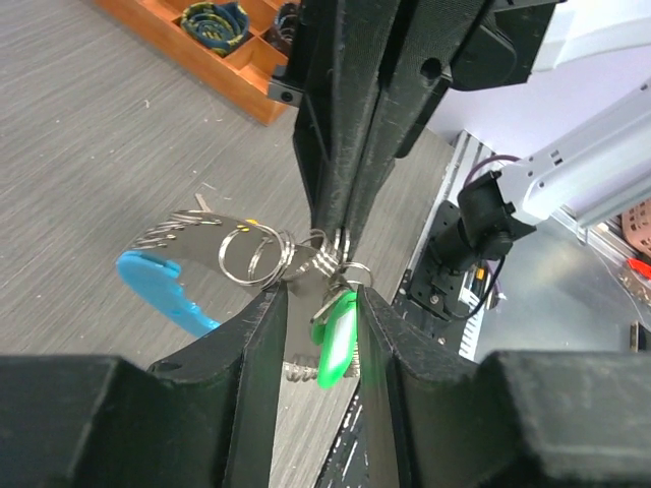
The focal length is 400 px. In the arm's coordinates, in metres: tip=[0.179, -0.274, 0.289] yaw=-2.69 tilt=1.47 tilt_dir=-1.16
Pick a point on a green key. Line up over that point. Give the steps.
Green key: pixel (340, 330)
Where the gripper would land: (319, 291)
Offset right in the picture: about 0.009 m
Offset up in the picture: about -0.014 m
Picture right, in the arm's axes = (cos(yaw), sin(yaw)) = (cos(-2.69), sin(-2.69)) = (-0.900, -0.436)
Picture up, in the arm's axes = (-sin(yaw), cos(yaw)) = (0.436, -0.900)
Move = offset right * picture right + offset up * picture up = 0.009 * (-0.900, -0.436) + (-0.014) * (0.436, -0.900) = (-0.014, 0.009) m
Target = tip + move = (0.179, -0.274) + (-0.014, 0.009) = (0.165, -0.265) m
Distance to move = sqrt((-0.014)^2 + 0.009^2) = 0.017 m
Lined up to begin with (within 0.02 m)? 0.017 < 0.02, so yes
